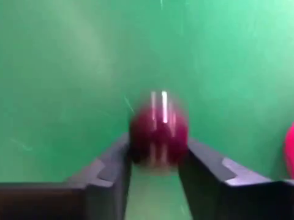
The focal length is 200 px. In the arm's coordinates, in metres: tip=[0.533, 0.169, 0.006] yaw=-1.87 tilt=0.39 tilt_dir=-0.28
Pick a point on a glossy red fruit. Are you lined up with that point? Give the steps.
Glossy red fruit: pixel (157, 128)
Where the gripper would land: (159, 143)
Error right in the image ≈ -0.002 m
Error up in the image ≈ 0.010 m
Image right, in the arm's axes = (cos(yaw), sin(yaw)) = (cos(-1.87), sin(-1.87)) = (-0.295, -0.956)
Image up, in the arm's axes = (-sin(yaw), cos(yaw)) = (0.956, -0.295)
Move = error right × image right + error up × image up = -0.002 × (-0.295, -0.956) + 0.010 × (0.956, -0.295) = (0.010, -0.001) m
New position = tip + move = (0.533, 0.169) + (0.010, -0.001) = (0.543, 0.168) m
Length of the move = √(0.010² + (-0.001)²) = 0.010 m
Lined up (within 0.02 m)? 0.010 < 0.02, so yes
